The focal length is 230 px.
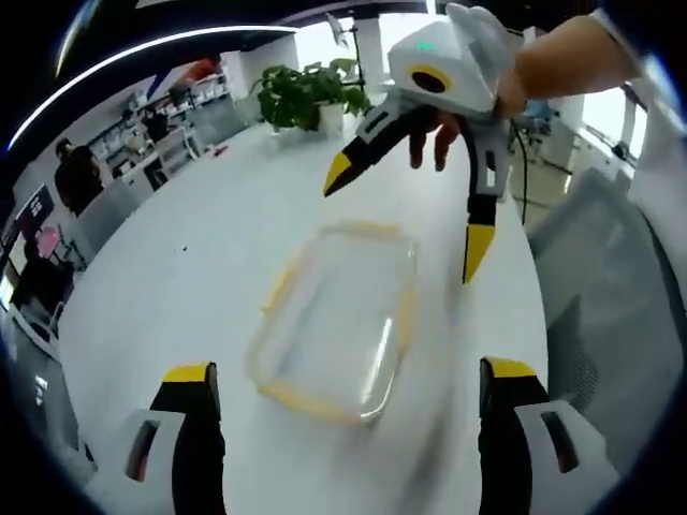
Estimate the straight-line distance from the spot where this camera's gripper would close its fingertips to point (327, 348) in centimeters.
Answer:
10.8

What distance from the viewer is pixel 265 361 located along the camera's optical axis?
0.216 metres

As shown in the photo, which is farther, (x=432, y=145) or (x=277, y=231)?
(x=432, y=145)

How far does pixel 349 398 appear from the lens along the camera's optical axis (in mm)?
184

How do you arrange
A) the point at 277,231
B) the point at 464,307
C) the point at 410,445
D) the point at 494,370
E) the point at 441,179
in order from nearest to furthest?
the point at 494,370, the point at 410,445, the point at 464,307, the point at 277,231, the point at 441,179

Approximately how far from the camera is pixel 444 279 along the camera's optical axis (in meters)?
0.264

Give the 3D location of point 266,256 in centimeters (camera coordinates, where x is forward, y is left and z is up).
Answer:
(32.2, 12.2, 0.2)

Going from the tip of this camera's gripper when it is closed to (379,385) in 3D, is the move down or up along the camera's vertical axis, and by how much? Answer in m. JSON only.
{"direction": "down", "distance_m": 0.069}

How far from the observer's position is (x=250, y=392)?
191 millimetres

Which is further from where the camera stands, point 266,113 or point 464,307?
point 266,113

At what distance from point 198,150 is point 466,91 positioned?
3.080m

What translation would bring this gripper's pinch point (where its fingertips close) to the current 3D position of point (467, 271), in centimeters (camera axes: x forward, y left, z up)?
(4.0, -9.7, 4.0)

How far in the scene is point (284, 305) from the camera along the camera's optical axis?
263 millimetres

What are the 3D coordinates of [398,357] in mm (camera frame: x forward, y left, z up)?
(207, -49, -98)

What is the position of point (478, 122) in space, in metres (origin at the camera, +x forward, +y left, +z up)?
(0.125, -0.094, 0.099)

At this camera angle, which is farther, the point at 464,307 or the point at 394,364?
the point at 464,307

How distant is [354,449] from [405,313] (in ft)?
0.498

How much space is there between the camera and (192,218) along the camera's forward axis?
17.39 inches

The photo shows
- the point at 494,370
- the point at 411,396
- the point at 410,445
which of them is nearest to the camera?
the point at 494,370

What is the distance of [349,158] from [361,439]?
0.256 m

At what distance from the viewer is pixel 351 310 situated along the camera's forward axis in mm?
250

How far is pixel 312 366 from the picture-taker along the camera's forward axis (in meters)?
0.210

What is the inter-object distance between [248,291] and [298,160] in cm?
41.6

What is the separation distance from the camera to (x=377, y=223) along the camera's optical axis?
1.140 ft

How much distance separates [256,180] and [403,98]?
1.504ft

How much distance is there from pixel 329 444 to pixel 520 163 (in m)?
3.223

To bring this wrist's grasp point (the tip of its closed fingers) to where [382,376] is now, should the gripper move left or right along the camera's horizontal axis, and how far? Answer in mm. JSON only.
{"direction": "right", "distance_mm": 35}
